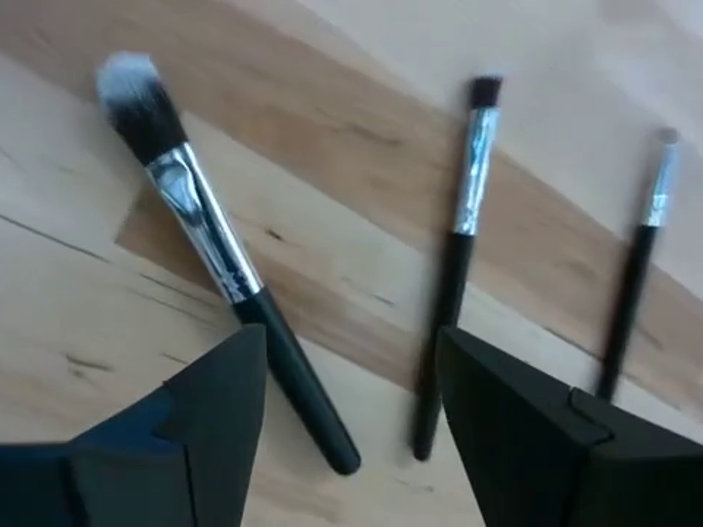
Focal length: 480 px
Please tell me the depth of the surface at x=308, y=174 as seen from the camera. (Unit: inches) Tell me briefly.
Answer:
About 5.7 inches from the camera.
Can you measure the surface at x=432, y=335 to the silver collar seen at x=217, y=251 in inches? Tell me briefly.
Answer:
It's about 3.2 inches.
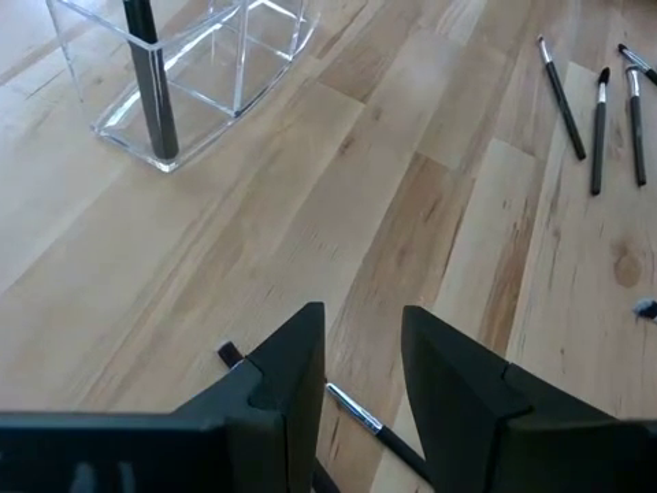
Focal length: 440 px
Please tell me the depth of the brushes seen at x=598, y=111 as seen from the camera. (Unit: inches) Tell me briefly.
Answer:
About 14.0 inches from the camera.
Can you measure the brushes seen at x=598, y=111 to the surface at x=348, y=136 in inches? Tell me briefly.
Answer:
It's about 8.7 inches.
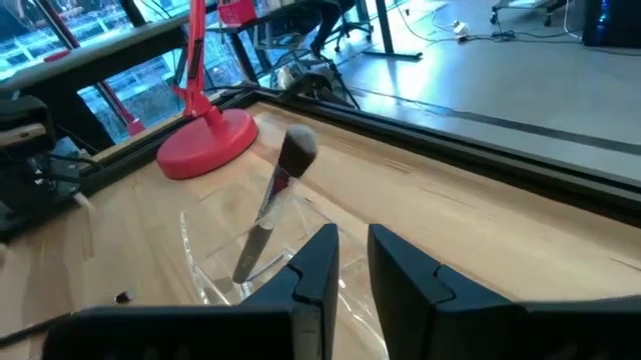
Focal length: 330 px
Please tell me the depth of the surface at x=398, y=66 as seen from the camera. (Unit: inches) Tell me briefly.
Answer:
About 110.8 inches from the camera.
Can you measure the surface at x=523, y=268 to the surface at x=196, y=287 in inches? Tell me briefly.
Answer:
It's about 9.4 inches.
